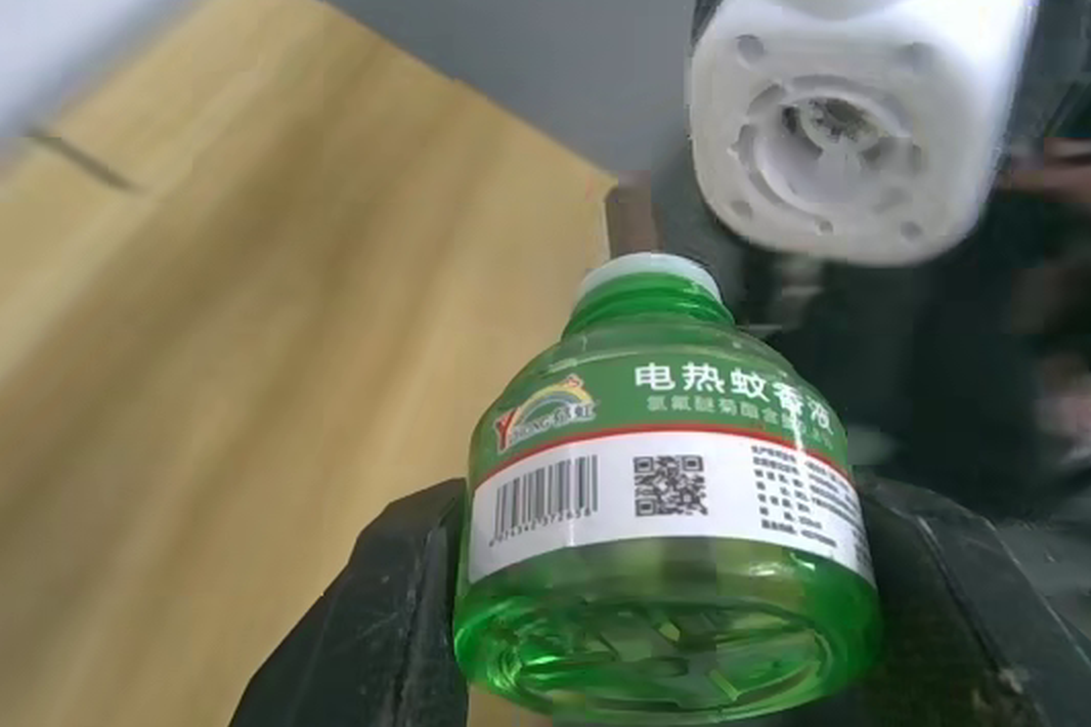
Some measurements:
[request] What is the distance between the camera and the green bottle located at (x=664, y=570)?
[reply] 6.6 cm
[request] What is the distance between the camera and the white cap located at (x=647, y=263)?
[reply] 10.0 cm
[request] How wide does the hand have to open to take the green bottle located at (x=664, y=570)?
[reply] 3.8 cm
